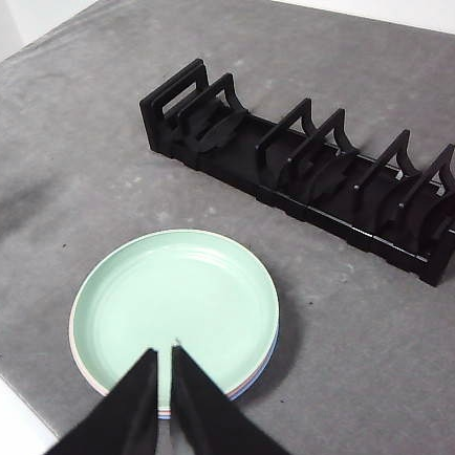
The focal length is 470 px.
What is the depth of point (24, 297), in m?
0.547
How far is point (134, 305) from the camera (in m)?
0.493
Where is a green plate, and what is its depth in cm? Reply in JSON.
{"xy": [192, 288], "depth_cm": 49.3}
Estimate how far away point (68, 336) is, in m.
0.503
